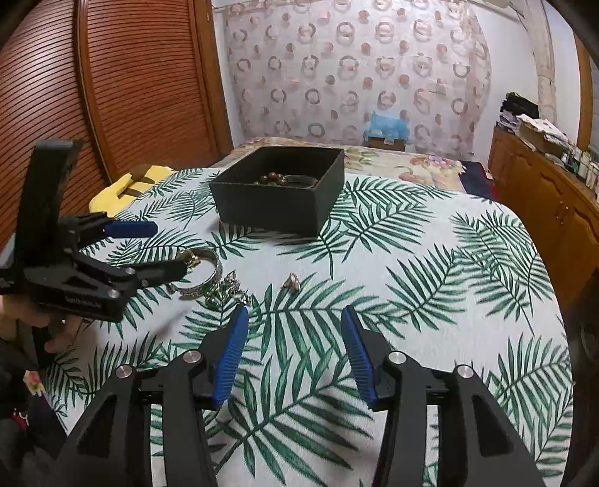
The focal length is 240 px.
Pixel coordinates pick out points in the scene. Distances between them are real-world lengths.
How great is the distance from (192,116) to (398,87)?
1.590 meters

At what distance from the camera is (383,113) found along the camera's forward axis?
1.737 m

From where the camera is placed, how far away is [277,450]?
101 millimetres

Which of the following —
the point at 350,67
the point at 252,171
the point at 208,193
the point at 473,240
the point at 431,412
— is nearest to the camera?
the point at 431,412

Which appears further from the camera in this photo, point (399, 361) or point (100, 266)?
point (100, 266)

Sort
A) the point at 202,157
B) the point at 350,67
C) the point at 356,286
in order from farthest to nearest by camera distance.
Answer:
the point at 350,67
the point at 202,157
the point at 356,286

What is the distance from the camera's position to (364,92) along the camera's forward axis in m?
1.664

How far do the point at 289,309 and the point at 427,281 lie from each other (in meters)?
0.125

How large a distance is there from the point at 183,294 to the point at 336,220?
0.183 meters

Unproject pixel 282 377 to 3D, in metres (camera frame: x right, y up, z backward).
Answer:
(-0.011, -0.089, -0.141)

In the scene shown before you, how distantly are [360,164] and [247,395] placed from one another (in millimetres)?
1168

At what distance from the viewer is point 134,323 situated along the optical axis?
178 millimetres

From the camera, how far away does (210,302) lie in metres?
0.195

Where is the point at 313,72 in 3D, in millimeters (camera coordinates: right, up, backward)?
(130, 1476, -1660)

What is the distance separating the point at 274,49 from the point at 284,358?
7.609ft

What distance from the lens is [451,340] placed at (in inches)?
5.64

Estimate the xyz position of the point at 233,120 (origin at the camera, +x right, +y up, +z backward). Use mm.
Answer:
(-668, 1256, -2132)

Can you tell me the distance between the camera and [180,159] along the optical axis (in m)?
1.087

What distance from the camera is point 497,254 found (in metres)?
0.201

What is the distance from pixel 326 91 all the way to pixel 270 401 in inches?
85.47

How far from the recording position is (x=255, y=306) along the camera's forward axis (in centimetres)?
18.9

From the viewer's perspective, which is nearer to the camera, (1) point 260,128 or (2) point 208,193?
(2) point 208,193
